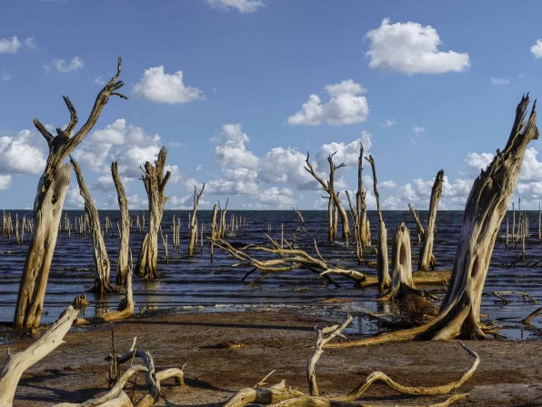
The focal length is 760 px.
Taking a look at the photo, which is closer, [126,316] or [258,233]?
[126,316]

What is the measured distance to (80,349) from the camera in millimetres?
12066

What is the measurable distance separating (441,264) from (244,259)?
53.3 ft

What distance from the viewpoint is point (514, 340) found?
41.8ft

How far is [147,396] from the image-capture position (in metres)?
6.90

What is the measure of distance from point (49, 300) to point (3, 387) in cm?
1669

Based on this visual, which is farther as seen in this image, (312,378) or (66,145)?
(66,145)

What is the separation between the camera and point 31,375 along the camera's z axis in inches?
380

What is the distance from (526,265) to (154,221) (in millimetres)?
18162

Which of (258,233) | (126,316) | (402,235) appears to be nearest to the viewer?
(126,316)

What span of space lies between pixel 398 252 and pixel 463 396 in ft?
37.4

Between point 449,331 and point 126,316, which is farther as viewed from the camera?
point 126,316

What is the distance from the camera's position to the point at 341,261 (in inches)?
1378

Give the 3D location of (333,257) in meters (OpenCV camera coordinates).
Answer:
(3.13, 2.69, 38.06)

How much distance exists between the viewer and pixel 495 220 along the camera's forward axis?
12.5 m

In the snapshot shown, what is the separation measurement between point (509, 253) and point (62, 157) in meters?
34.4

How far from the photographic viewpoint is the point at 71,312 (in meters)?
6.21

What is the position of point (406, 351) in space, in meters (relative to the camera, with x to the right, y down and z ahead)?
(2.08, 2.26, 11.63)

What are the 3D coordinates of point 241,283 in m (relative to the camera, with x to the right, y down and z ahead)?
(-1.03, 2.78, 26.34)

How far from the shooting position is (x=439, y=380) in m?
9.44

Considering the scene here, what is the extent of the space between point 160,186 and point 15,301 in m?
6.62

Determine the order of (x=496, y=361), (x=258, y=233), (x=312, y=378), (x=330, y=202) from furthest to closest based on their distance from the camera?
(x=258, y=233), (x=330, y=202), (x=496, y=361), (x=312, y=378)

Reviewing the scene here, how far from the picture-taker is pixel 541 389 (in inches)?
338
